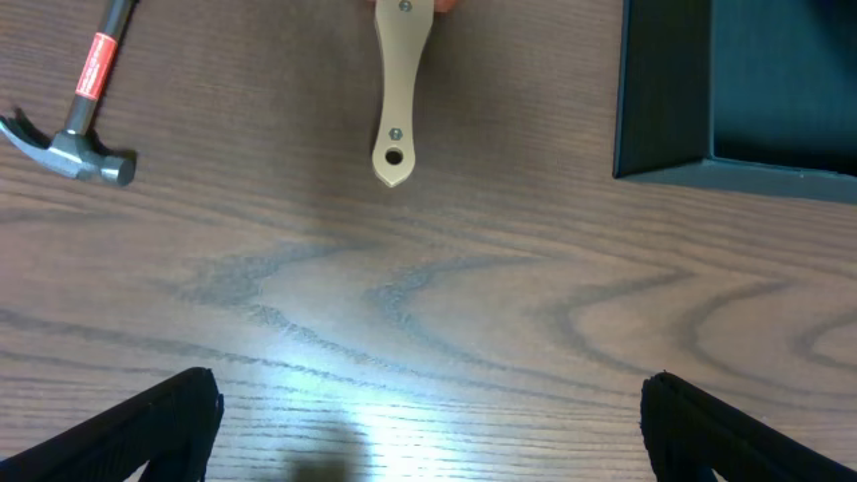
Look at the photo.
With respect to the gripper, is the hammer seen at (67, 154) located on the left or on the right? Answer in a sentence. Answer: Relative to my fingers, the hammer seen at (67, 154) is on my left.
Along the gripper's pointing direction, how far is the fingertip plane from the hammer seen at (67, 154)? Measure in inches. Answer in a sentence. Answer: Along where the gripper points, the separation between its tips and the hammer seen at (67, 154) is 6.0in.
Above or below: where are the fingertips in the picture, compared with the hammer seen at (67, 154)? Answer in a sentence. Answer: In the picture, the fingertips are below the hammer seen at (67, 154).
